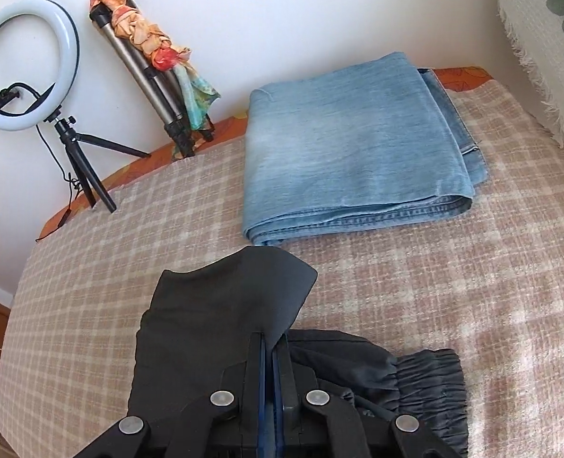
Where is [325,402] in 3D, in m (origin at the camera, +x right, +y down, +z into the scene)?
(0.013, 0.048, 0.071)

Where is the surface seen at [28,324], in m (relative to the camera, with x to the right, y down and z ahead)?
(-0.544, 0.189, 0.421)

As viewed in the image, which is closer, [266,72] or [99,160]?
[266,72]

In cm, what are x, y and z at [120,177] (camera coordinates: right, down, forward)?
(-33.9, -11.8, 54.5)

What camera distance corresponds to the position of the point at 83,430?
23.6cm

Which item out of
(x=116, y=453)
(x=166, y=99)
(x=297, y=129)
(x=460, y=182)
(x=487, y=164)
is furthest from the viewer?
(x=166, y=99)

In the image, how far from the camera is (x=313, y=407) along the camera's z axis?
69 mm

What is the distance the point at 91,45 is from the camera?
0.327 metres

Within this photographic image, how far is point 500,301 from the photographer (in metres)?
0.181

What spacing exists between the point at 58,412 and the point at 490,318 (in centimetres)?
53.4

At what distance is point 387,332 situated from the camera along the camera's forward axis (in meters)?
0.205

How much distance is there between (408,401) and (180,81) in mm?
442

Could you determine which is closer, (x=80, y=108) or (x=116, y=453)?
(x=116, y=453)

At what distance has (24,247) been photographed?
822mm

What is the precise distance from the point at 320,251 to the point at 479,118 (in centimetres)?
27.4

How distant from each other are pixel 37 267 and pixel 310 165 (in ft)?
2.311

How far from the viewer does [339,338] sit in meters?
0.187

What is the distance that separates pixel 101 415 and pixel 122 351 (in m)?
0.088

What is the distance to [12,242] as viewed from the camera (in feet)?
2.568

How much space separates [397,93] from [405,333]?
26.1 centimetres

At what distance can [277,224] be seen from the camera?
26.7 centimetres

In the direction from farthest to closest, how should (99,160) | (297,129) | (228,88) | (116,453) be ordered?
(99,160) → (228,88) → (297,129) → (116,453)

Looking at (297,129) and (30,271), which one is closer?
(297,129)
